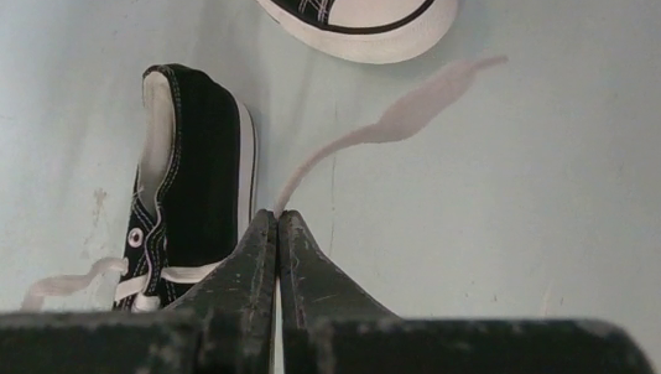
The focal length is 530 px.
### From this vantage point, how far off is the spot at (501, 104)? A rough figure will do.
303 mm

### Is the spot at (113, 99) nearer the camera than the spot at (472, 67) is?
No

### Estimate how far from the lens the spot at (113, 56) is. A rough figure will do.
380 mm

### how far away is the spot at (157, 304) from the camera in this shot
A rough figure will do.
271 mm

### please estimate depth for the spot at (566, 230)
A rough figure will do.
282 mm

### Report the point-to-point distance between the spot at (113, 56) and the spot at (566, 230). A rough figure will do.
320 mm

